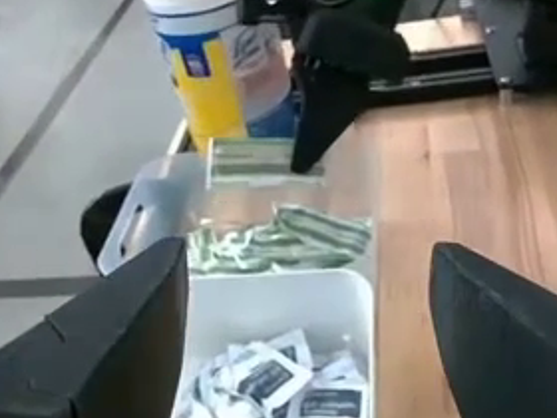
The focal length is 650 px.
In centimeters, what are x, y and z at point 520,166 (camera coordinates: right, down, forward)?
(20.9, -3.8, 56.2)

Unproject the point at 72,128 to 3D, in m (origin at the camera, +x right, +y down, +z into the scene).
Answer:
(-0.835, -0.328, 2.575)

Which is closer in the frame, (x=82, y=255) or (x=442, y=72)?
(x=442, y=72)

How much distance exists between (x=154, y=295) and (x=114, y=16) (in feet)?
11.881

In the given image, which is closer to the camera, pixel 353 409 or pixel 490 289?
pixel 490 289

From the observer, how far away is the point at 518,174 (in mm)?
554

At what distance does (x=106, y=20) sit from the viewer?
3428mm

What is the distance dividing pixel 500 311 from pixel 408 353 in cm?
38.0

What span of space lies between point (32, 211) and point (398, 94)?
1.803 metres

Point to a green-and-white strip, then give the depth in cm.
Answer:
(247, 160), 53.2 cm

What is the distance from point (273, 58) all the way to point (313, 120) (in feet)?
0.513

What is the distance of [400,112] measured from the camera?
2.168 ft

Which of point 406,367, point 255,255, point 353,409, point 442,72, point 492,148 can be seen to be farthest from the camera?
point 442,72

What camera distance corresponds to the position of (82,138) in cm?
249.6

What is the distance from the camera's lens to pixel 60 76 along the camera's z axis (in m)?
2.982

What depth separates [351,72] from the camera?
0.403 m

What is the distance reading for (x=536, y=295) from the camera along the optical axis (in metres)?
0.086

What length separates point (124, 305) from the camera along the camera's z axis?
8.0 cm
